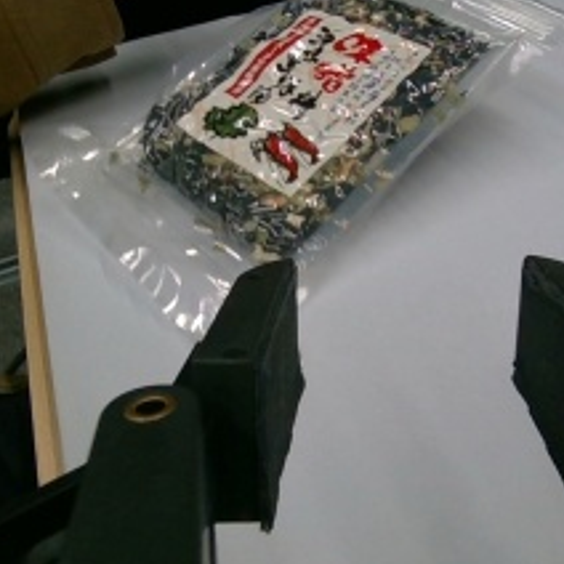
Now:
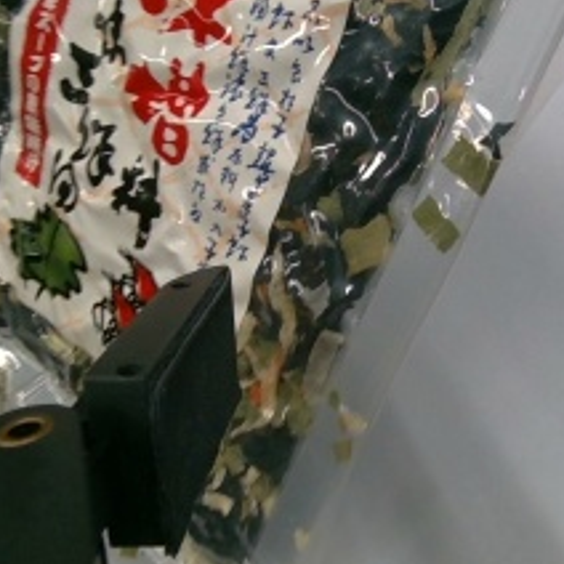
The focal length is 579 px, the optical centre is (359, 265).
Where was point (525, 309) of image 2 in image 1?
[435, 158]
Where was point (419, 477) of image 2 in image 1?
[371, 228]
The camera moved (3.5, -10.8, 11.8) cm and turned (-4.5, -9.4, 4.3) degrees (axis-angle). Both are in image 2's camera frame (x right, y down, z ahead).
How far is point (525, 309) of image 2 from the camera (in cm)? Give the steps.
In image 1: (435, 158)
Lens distortion: small
Without the rotation = (435, 158) rotated by (4.5, 9.4, -4.3) degrees = (526, 96)
Shift in y = 96 − 309 = -213 px
Pixels from centre = 96 − 265 = -169 px
Depth = (focal length × move down − pixels from centre × move ahead) ÷ shift = (579 × (-10.8) − (-169) × 11.8) ÷ (-213) = (-6253.2 − (-1994.2)) ÷ (-213) = -4259 ÷ (-213) = 20.0 cm
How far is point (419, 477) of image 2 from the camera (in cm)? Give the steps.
In image 1: (371, 228)
Lens distortion: small
Without the rotation = (371, 228) rotated by (4.5, 9.4, -4.3) degrees = (463, 176)
Shift in y = 176 − 477 = -301 px
Pixels from centre = 176 − 265 = -89 px
Depth = (focal length × move down − pixels from centre × move ahead) ÷ shift = (579 × (-10.8) − (-89) × 11.8) ÷ (-301) = (-6253.2 − (-1050.2)) ÷ (-301) = -5203 ÷ (-301) = 17.3 cm
